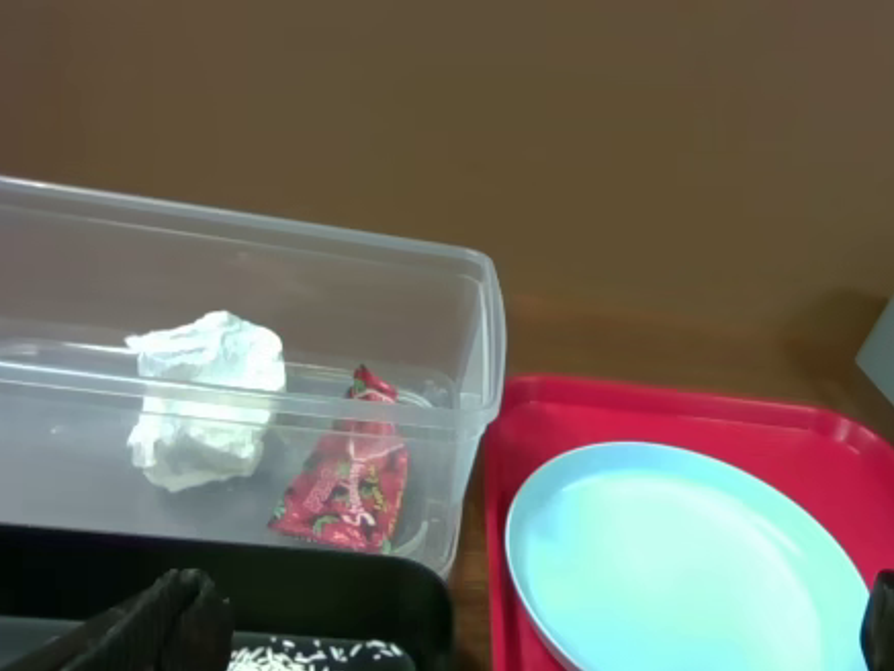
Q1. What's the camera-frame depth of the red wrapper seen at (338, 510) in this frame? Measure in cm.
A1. 31.9

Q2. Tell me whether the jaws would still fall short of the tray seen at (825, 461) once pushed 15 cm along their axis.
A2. Yes.

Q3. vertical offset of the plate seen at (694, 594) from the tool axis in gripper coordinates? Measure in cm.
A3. down by 17.8

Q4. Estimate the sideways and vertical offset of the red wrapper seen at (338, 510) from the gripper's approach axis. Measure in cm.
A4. left by 10.1, down by 12.9

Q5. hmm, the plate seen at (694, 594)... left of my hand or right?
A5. right

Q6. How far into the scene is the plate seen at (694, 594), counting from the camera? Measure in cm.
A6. 33.6

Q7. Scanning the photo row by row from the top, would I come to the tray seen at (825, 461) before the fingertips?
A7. Yes.

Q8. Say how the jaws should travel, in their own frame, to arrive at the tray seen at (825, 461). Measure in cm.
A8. right by 19.9, down by 19.6, forward by 32.8

